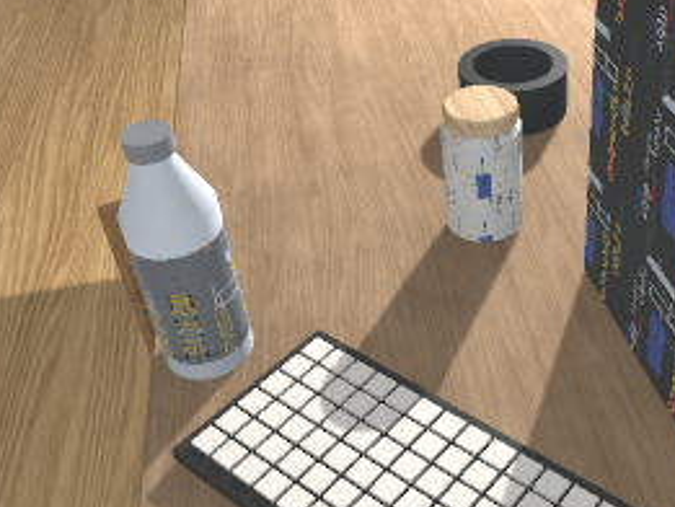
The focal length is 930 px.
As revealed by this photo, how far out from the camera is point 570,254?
70.8 centimetres

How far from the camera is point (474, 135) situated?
0.67m

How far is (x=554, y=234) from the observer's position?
73.0 cm

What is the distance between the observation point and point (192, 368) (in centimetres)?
65.5

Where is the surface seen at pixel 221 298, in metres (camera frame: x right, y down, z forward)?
(-0.074, 0.029, 0.627)

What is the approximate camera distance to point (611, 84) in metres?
0.56

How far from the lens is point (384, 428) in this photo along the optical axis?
0.58 metres

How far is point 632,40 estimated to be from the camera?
512mm

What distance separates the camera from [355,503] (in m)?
0.55

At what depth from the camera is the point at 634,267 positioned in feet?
1.91
